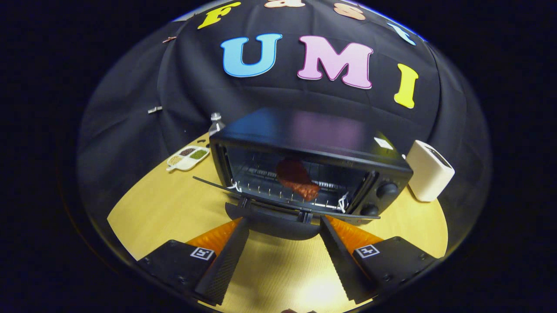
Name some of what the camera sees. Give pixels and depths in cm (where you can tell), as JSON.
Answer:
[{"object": "reddish food", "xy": [298, 179]}, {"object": "wooden table", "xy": [147, 209]}, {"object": "black toaster oven", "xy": [304, 148], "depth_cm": 17.7}]

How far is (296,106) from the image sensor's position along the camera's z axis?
2.047 ft

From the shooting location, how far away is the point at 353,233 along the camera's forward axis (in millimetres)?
96

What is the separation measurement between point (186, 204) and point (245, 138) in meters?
0.254

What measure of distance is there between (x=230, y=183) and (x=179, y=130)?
784 millimetres

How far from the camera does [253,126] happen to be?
0.232 m

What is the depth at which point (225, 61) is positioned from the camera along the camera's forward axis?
50.8cm

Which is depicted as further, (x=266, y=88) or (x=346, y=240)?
(x=266, y=88)

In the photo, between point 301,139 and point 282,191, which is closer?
point 301,139

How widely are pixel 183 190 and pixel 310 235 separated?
0.356m

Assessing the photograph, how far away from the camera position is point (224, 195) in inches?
12.68

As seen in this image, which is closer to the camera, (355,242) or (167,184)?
(355,242)

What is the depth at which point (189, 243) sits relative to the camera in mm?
75

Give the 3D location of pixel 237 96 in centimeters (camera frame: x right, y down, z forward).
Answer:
(-23.1, -38.8, 63.2)

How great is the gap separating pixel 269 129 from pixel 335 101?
51.2 cm

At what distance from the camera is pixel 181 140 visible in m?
0.771

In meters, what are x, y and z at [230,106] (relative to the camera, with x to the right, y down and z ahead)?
(-0.272, -0.334, 0.659)

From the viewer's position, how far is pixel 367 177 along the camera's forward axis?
7.09 inches
